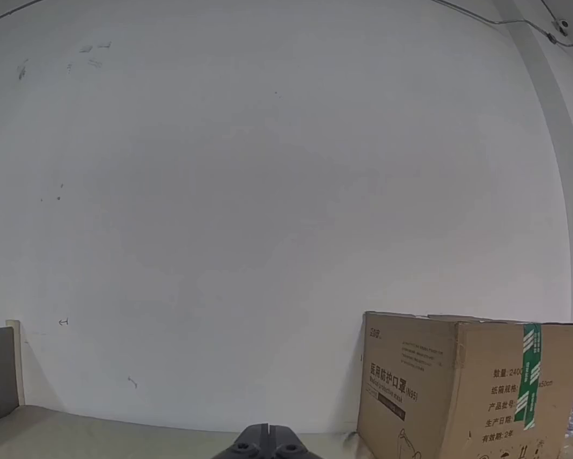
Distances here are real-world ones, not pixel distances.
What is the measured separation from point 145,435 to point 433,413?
3.166 feet

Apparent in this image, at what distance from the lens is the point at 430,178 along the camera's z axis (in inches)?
53.09

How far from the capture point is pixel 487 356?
572 mm

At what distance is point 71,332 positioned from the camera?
1028 millimetres

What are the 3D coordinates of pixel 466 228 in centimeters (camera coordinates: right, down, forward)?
(84.8, -4.2, 131.8)

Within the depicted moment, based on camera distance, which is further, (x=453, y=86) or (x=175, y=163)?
(x=453, y=86)

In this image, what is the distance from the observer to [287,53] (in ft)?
4.70

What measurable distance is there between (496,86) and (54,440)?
283.2cm

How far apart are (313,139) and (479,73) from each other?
1286mm

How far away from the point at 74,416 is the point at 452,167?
205.4 centimetres

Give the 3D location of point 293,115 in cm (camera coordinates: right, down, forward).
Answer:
(3.5, -51.5, 134.5)

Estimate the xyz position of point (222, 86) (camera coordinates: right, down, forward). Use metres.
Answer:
(-0.281, -0.681, 1.355)

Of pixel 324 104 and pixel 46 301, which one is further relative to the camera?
pixel 324 104

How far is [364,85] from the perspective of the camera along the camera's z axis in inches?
56.17

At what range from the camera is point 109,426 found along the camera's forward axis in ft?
2.87

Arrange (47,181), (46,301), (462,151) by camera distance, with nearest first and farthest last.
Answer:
(46,301)
(47,181)
(462,151)

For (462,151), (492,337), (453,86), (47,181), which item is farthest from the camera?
(453,86)

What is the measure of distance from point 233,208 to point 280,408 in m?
0.82

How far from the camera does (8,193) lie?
113.8 cm

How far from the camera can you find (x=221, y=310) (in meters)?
1.12

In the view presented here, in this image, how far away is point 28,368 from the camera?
37.63 inches

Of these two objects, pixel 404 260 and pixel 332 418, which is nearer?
pixel 332 418

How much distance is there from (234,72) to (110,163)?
0.71 meters
